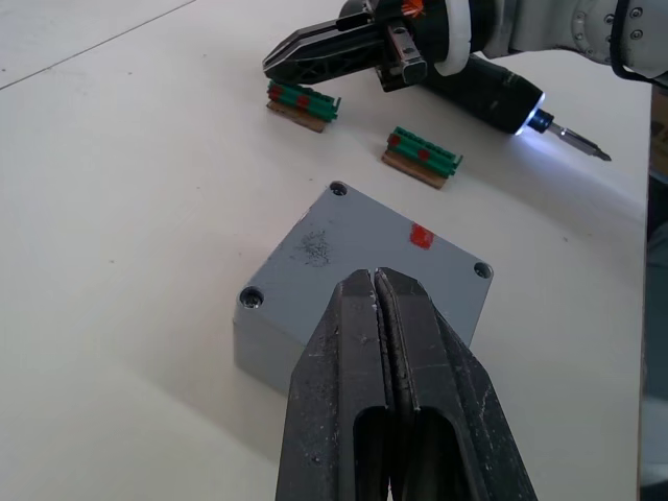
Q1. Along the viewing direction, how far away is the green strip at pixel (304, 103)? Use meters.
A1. 0.261 m

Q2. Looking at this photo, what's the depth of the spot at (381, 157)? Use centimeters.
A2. 26.6 cm

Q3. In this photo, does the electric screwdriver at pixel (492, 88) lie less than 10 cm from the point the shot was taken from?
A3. No

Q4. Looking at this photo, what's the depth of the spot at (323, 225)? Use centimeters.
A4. 15.5 cm

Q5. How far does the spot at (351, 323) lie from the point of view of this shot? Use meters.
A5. 0.070 m

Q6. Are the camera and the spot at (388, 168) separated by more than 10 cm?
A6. Yes

